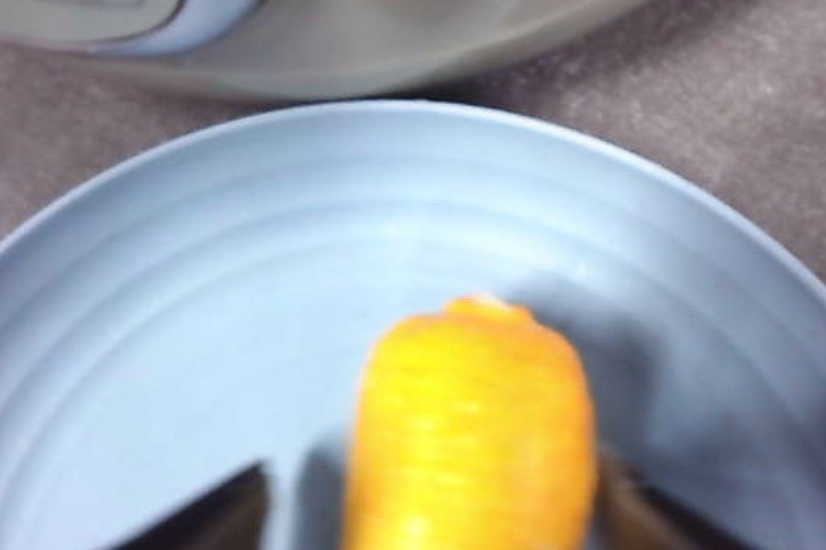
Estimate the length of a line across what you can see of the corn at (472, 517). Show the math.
Actual span ≈ 3.7 cm
Opposite edges: (346, 500), (585, 533)
Span in the image = √((585 − 346)² + (533 − 500)²) = 241 px
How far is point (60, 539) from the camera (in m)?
0.141
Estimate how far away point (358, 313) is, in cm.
14.6
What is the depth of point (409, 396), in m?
0.104
